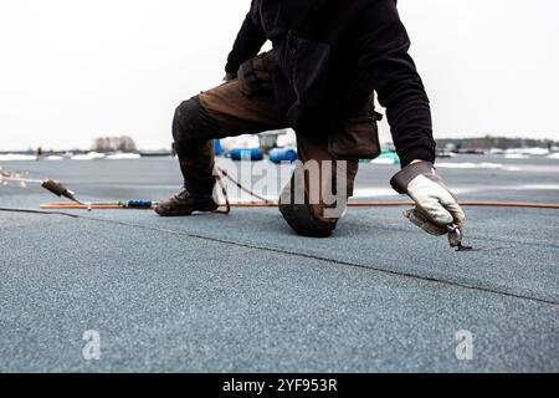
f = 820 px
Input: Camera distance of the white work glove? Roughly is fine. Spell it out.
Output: Eight feet
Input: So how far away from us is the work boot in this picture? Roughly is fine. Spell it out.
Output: Twelve feet
